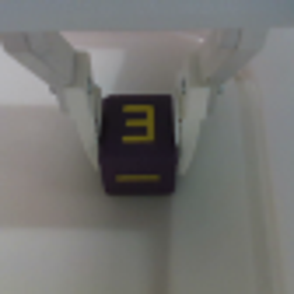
Q1. Measure the width of the purple block from the image. No need to be exact.
A1. 3 cm, roughly.

Q2. What depth would a depth sensor at the camera report for the white tub? No need to be exact.
A2. Somewhere near 16 cm.

